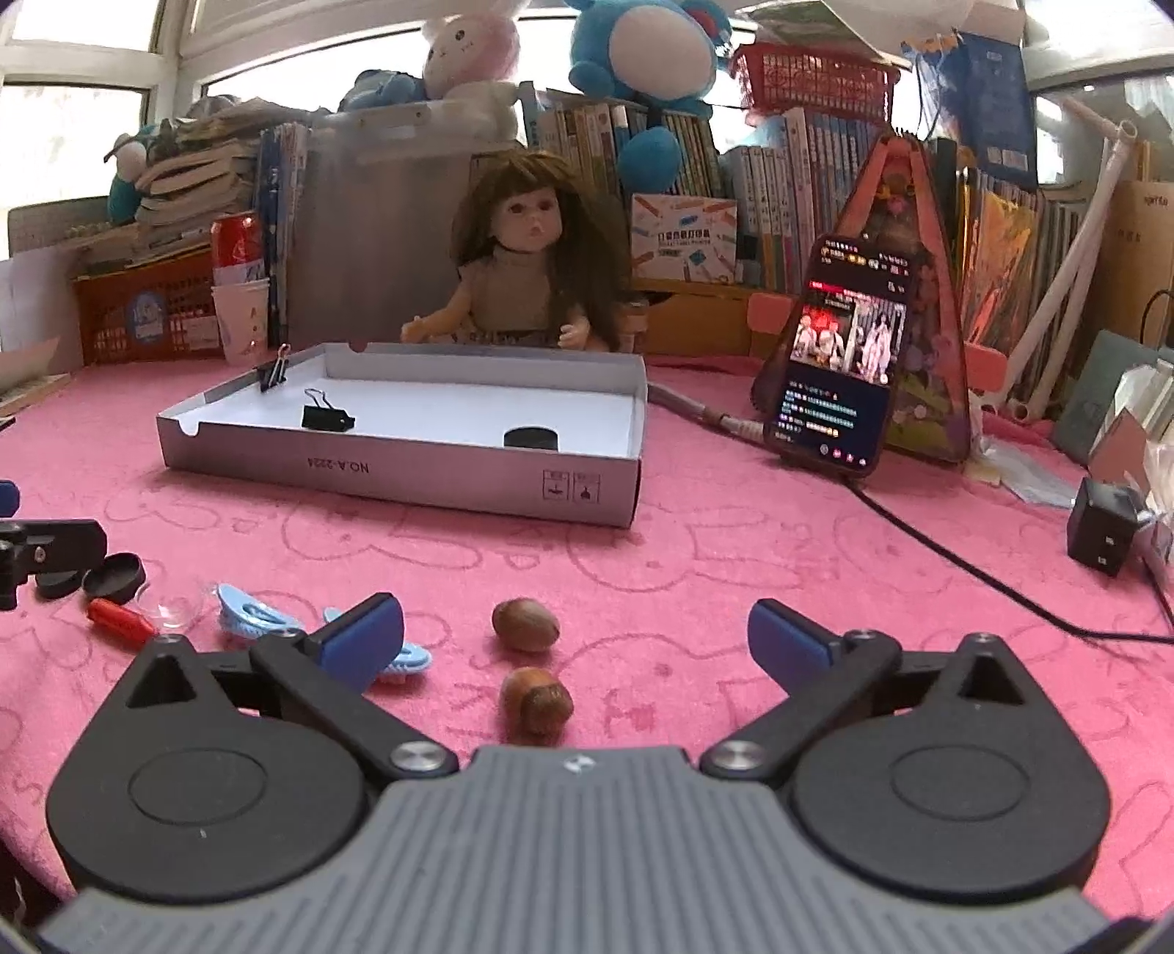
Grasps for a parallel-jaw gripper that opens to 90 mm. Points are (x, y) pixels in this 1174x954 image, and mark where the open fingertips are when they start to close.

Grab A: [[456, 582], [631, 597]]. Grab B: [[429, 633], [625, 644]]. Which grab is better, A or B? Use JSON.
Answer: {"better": "B", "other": "misses"}

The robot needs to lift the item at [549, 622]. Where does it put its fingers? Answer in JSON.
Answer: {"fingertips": [[471, 631], [581, 638]]}

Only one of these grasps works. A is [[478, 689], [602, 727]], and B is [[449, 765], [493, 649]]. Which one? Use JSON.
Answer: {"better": "A", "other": "slips"}

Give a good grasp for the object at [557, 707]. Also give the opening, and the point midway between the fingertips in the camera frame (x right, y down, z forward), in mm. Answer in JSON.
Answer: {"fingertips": [[514, 760], [555, 671]], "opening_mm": 38, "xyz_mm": [-14, 72, 150]}

